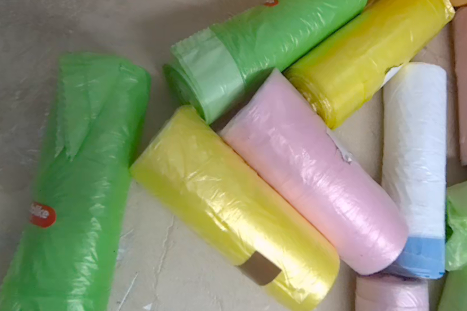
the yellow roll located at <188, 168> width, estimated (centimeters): 4.2
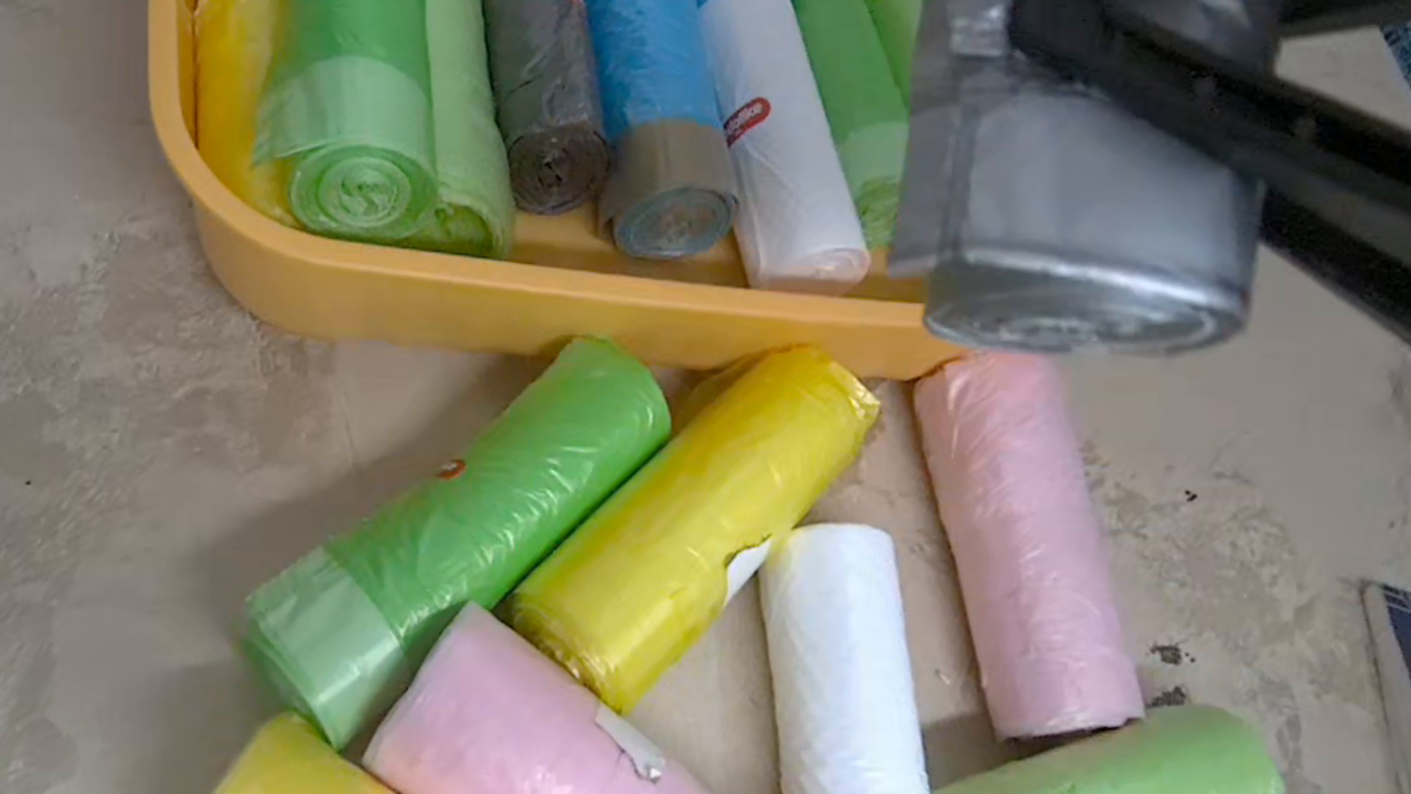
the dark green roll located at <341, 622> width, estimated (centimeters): 3.9
